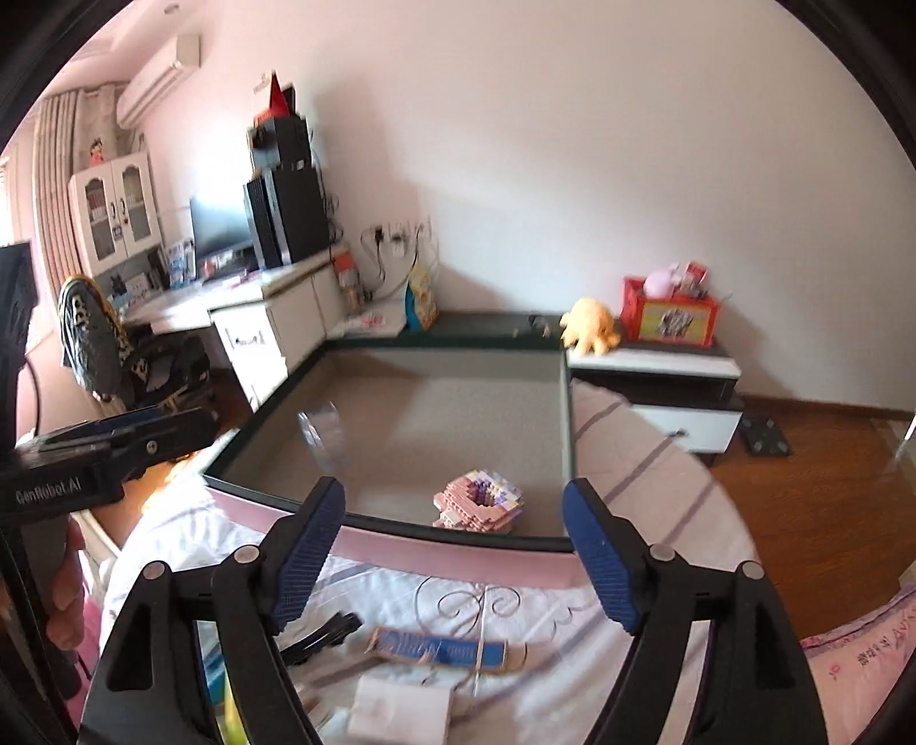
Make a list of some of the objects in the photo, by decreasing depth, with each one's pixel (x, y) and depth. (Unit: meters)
computer monitor: [220, 223], 1.247 m
black speaker: [300, 223], 1.103 m
orange octopus plush toy: [589, 325], 1.017 m
red toy box: [679, 319], 0.988 m
black speaker: [257, 209], 0.984 m
black speaker: [277, 141], 0.896 m
pink block toy: [476, 501], 0.235 m
blue rectangular package: [395, 644], 0.164 m

